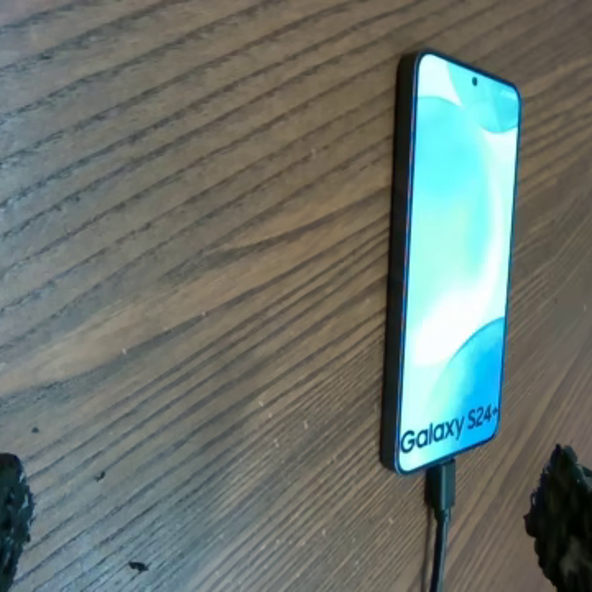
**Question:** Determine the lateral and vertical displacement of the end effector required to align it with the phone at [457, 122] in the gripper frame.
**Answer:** right by 6.4 centimetres; up by 4.3 centimetres

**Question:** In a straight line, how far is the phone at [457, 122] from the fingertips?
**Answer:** 16.1 centimetres

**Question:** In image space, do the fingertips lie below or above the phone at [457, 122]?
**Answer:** below

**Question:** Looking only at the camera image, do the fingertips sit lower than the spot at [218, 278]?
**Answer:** yes

